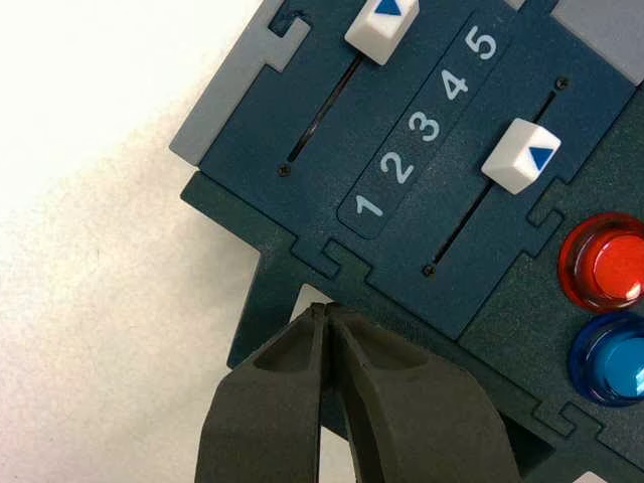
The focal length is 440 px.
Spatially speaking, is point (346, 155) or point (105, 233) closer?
point (346, 155)

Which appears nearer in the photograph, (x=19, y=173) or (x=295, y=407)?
(x=295, y=407)

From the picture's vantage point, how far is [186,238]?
160 millimetres

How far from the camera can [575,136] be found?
14.1 cm

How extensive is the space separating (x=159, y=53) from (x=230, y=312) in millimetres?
98

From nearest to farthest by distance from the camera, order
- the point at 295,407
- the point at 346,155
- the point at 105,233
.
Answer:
1. the point at 295,407
2. the point at 346,155
3. the point at 105,233

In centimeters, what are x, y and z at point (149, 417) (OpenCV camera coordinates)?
(-6.8, 6.9, 16.7)

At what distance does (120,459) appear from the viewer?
0.550 feet

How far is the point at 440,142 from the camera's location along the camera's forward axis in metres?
0.136

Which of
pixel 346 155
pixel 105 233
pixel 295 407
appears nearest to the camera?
pixel 295 407

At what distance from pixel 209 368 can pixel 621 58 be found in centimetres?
17.6

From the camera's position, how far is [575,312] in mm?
148

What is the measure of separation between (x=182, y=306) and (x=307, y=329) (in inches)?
2.80

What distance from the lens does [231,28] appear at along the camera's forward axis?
15.2 cm

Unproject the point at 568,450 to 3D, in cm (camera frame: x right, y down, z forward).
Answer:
(8.5, 7.3, 15.4)

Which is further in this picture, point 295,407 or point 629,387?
point 629,387

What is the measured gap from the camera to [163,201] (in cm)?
15.8

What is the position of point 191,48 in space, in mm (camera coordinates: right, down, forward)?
(-46, -68, 152)

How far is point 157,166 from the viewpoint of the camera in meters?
0.156

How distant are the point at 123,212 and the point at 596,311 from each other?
16.7 cm

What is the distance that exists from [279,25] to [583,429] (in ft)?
0.546

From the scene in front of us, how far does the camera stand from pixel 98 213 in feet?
0.509

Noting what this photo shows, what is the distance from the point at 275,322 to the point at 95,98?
10.2cm
